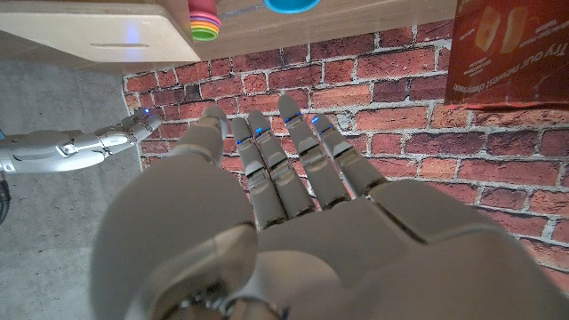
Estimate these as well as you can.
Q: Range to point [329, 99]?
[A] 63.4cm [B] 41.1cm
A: A
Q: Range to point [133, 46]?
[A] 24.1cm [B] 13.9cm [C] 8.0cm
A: A
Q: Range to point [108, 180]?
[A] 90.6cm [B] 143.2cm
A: A
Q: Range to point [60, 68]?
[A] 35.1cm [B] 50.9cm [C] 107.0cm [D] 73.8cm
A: D
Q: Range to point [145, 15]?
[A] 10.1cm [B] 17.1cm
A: B
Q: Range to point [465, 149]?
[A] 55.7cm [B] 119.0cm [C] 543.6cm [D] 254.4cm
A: A
